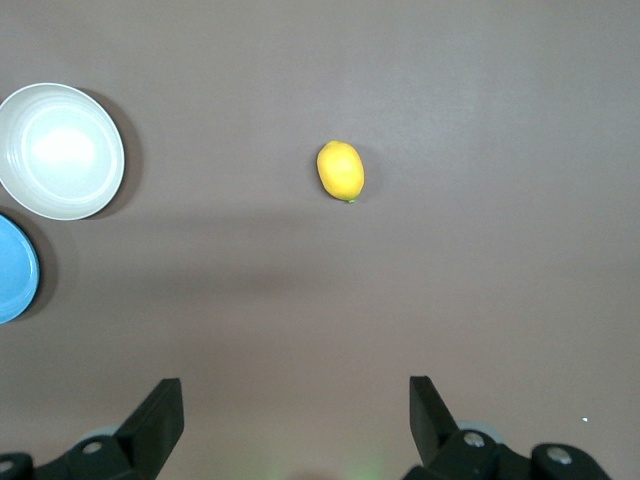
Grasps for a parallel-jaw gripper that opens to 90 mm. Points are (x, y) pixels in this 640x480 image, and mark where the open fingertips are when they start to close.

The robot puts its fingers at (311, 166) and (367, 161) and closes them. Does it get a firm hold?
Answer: Yes

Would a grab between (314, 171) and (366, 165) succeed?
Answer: Yes

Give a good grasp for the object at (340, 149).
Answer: [[311, 171], [370, 172]]

